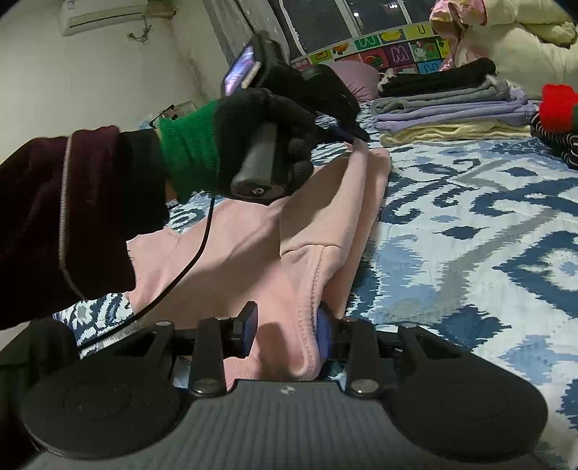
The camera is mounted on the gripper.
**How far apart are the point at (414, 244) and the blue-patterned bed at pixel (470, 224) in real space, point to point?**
My estimate is 5.1 centimeters.

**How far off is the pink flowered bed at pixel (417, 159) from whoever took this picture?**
I can't find the pink flowered bed in this picture.

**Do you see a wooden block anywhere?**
No

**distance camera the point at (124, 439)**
Depth: 3.5 centimeters.

